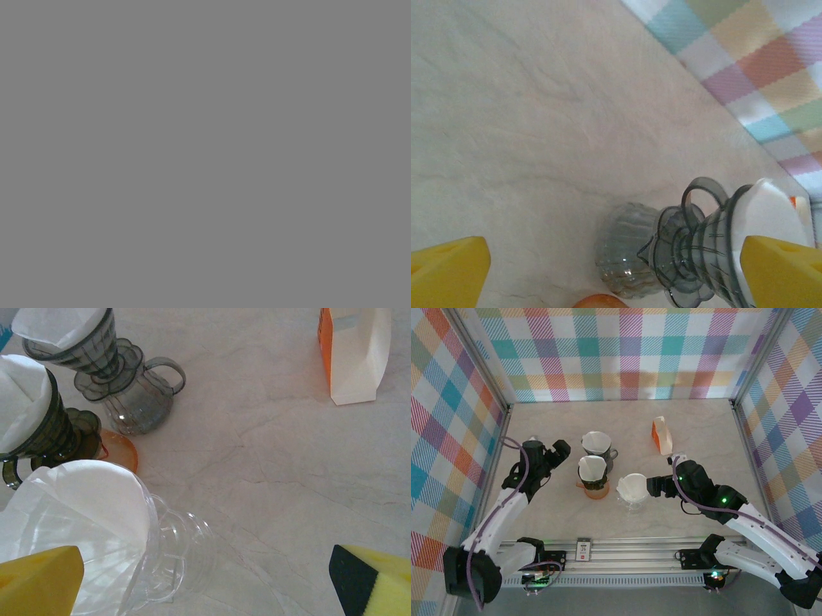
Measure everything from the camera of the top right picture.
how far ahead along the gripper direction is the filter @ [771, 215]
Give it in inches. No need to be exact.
The filter @ [771, 215] is 3 in ahead.
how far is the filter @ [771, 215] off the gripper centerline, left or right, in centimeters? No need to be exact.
About 11 cm to the right, I think.
